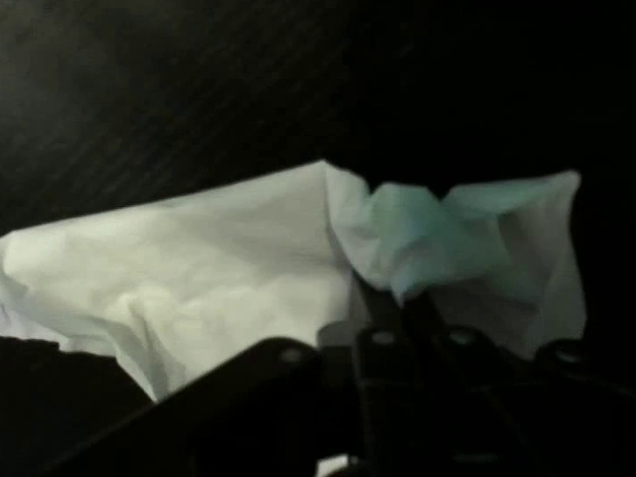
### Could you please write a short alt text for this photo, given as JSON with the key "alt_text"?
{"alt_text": "A dark robotic gripper over a crumpled, thin white sheet lying on a dark surface."}

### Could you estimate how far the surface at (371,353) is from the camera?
0.123 meters.

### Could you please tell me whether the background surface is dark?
Yes, it is dark.

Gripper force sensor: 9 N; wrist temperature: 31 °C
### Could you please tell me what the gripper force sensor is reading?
The gripper force sensor is reading 9 N.

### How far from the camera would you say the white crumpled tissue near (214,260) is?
0.174 meters.

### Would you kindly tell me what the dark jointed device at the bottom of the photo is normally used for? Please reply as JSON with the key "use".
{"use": "grasping and holding objects"}

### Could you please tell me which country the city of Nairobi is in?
Nairobi is in Kenya.

